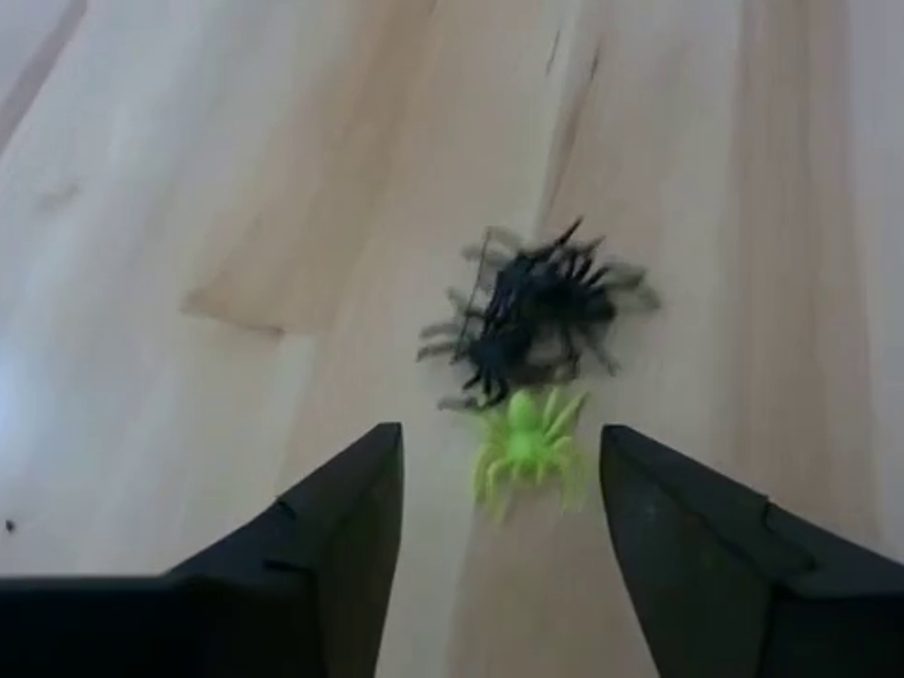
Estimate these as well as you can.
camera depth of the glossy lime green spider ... 13 centimeters.
